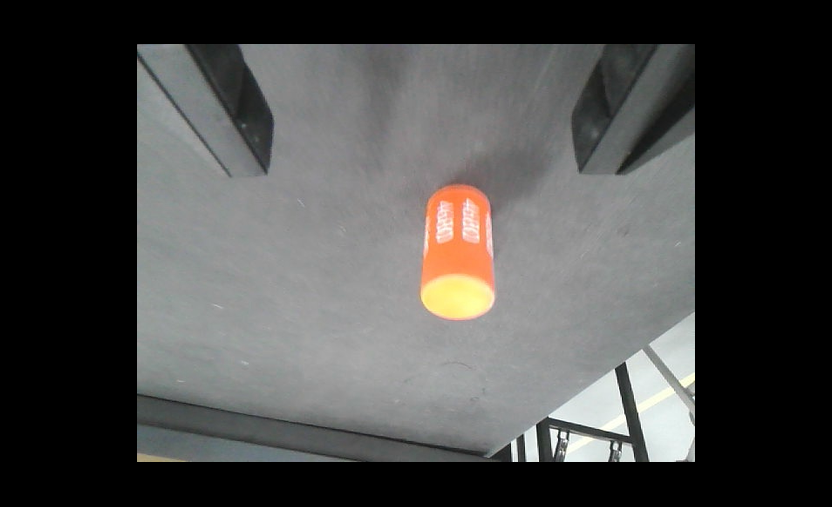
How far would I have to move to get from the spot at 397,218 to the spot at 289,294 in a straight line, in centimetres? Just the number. 15.0
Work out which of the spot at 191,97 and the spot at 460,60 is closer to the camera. spot at 191,97
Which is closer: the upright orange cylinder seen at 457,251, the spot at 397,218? upright orange cylinder seen at 457,251
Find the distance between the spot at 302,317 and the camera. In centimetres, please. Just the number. 43.5
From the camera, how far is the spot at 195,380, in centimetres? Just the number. 56.8
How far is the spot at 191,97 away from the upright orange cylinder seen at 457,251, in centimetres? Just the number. 18.5
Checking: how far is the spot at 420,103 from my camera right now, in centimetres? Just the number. 25.2
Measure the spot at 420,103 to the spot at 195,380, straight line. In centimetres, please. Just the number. 49.5
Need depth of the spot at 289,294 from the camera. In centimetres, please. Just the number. 40.8
